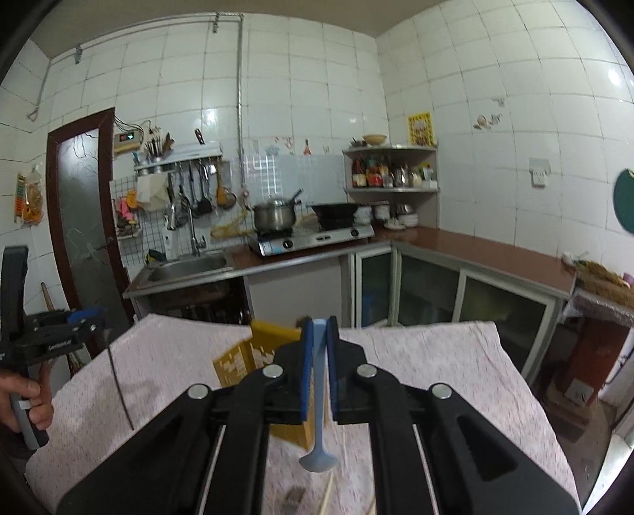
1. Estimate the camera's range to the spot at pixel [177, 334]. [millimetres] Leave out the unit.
594
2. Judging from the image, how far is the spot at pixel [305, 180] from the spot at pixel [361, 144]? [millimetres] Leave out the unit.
530
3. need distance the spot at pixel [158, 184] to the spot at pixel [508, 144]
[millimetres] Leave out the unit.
2193
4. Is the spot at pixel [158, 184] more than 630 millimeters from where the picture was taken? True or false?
True.
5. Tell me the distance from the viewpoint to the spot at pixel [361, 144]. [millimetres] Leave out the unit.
1749
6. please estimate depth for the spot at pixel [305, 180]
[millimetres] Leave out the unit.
1776
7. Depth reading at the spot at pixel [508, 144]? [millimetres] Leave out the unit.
1063
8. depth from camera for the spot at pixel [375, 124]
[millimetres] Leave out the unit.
1933
